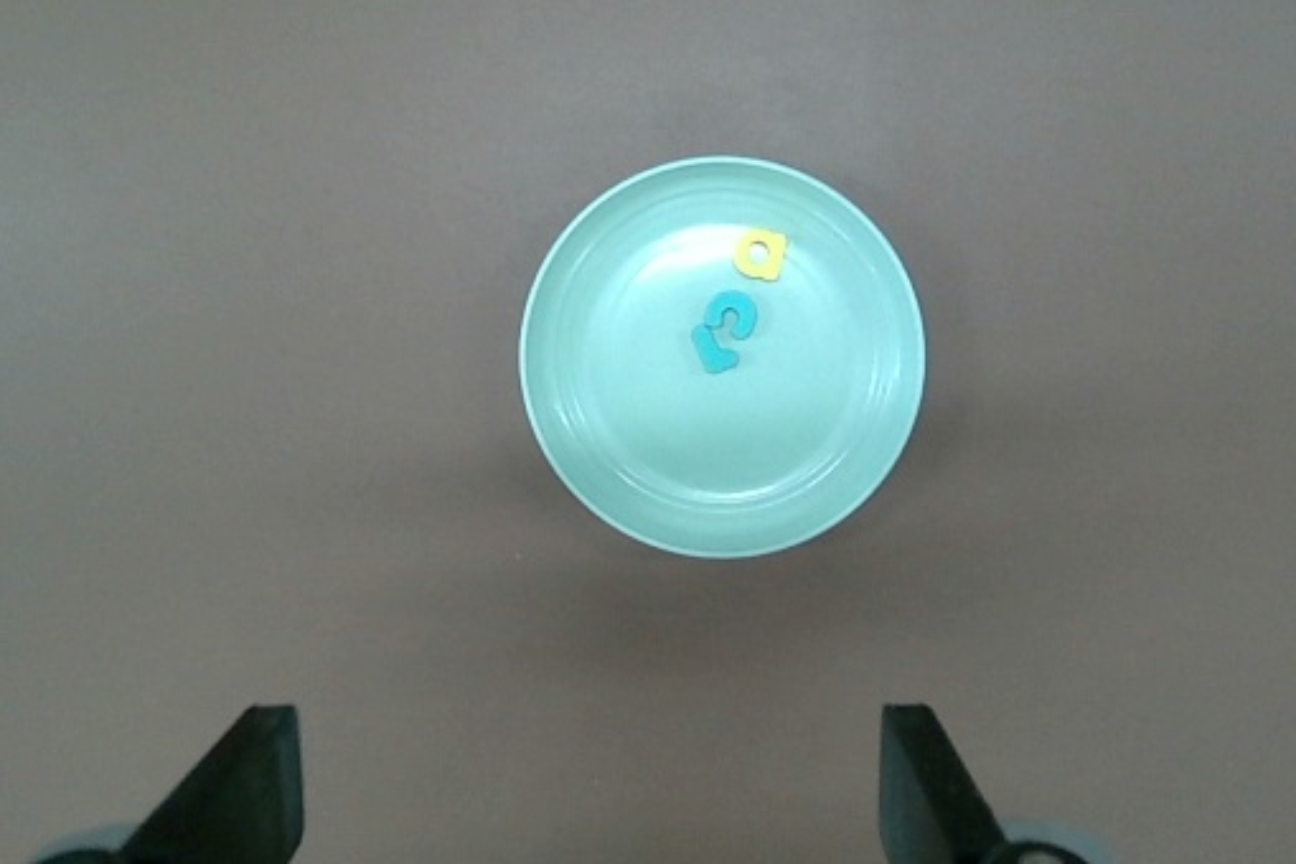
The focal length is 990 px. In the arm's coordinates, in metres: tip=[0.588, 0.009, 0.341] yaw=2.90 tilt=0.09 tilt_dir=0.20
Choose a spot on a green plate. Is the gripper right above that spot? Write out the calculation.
Green plate: at (725, 374)
Going straight down, the gripper lands at: (691, 390)
Error right in the picture ≈ 0.018 m
Error up in the picture ≈ 0.007 m
Picture right, in the arm's axes = (cos(yaw), sin(yaw)) = (cos(2.90), sin(2.90)) = (-0.971, 0.239)
Picture up, in the arm's axes = (-sin(yaw), cos(yaw)) = (-0.239, -0.971)
Move = error right * picture right + error up * picture up = 0.018 * (-0.971, 0.239) + 0.007 * (-0.239, -0.971) = (-0.019, -0.002) m
Goal = tip + move = (0.588, 0.009) + (-0.019, -0.002) = (0.569, 0.007) m
Distance to move = sqrt((-0.019)^2 + (-0.002)^2) = 0.019 m
Lined up (within 0.02 m)? 0.019 < 0.02, so yes
